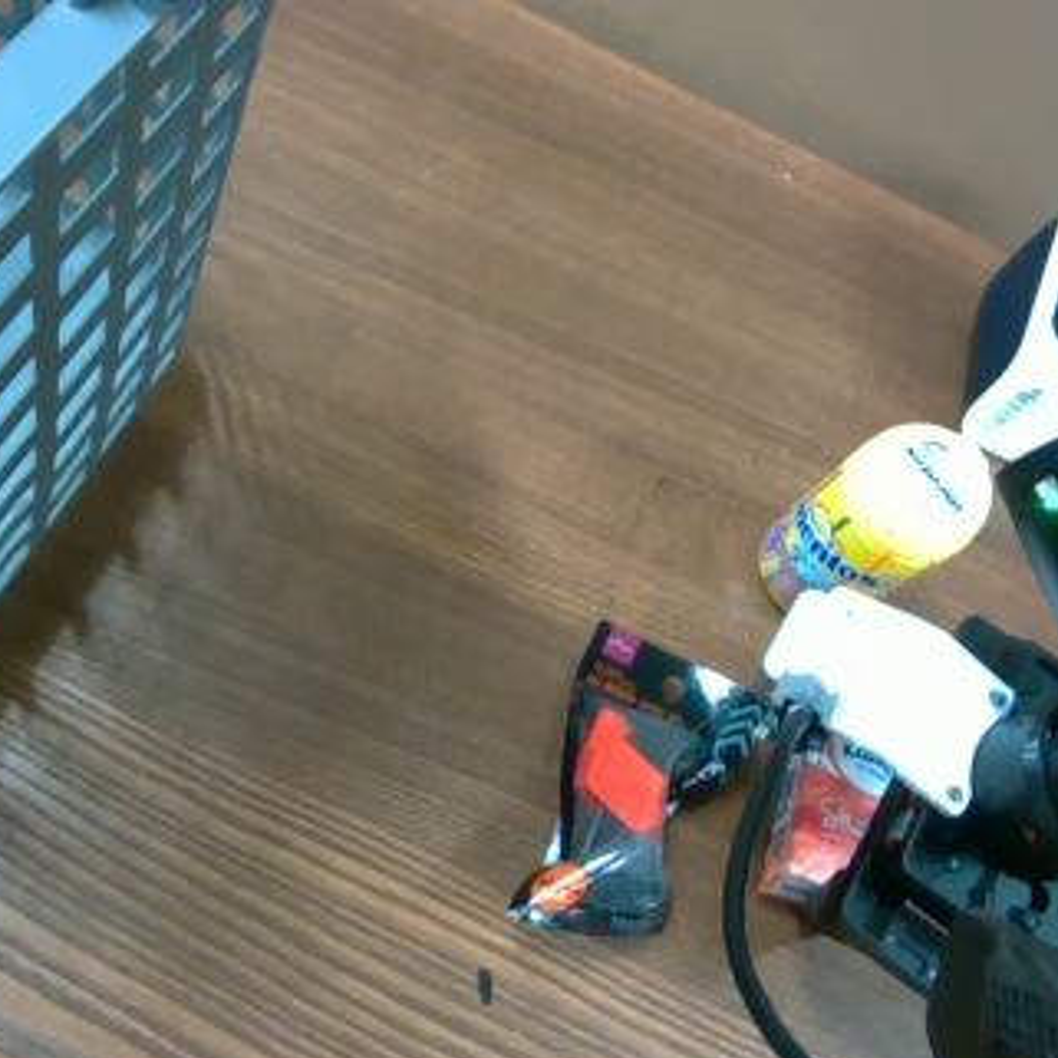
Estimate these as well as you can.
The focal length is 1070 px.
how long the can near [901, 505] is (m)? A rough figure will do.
0.11
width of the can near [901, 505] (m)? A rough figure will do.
0.05
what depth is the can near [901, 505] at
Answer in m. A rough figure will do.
0.43
